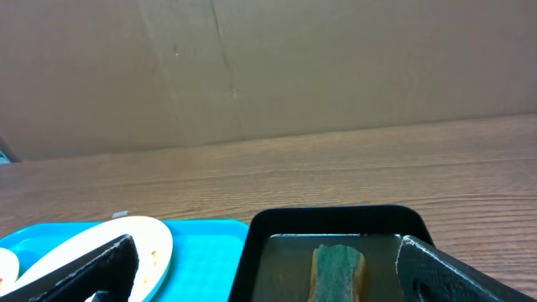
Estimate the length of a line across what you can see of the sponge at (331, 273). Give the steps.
Physical size ≈ 5.0 cm
Opposite edges: (311, 271), (365, 278)
Apparent size = √((365 - 311)² + (278 - 271)²) = 54 px
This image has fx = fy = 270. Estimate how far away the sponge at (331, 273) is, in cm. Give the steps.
Depth = focal length · physical size / apparent size = 270 · 5.0 / 54 = 25.0 cm
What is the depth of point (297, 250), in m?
0.32
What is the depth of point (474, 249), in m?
0.29
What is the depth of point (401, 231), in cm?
31.1
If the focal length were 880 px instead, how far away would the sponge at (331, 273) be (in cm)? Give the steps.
Depth = focal length · physical size / apparent size = 880 · 5.0 / 54 = 81.5 cm
